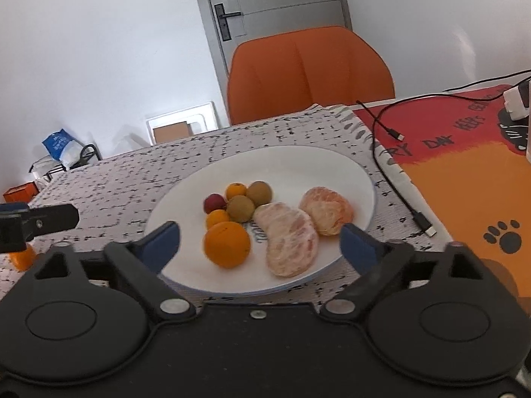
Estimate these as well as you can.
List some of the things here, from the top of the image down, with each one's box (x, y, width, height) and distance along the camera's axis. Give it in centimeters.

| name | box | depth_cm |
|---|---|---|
| orange chair | [228, 26, 167, 99] | 77.8 |
| blue white plastic bag | [43, 129, 40, 40] | 165.5 |
| white plate | [146, 146, 229, 150] | 30.9 |
| brown round fruit | [246, 181, 27, 26] | 28.0 |
| orange box | [3, 182, 36, 21] | 179.2 |
| orange fruit | [225, 183, 22, 18] | 29.2 |
| peeled tangerine segment | [299, 187, 55, 49] | 22.2 |
| brown round fruit | [227, 195, 28, 28] | 26.2 |
| peeled tangerine segment | [254, 203, 65, 74] | 21.2 |
| orange fruit | [206, 209, 24, 20] | 25.8 |
| orange fruit | [203, 222, 48, 47] | 21.1 |

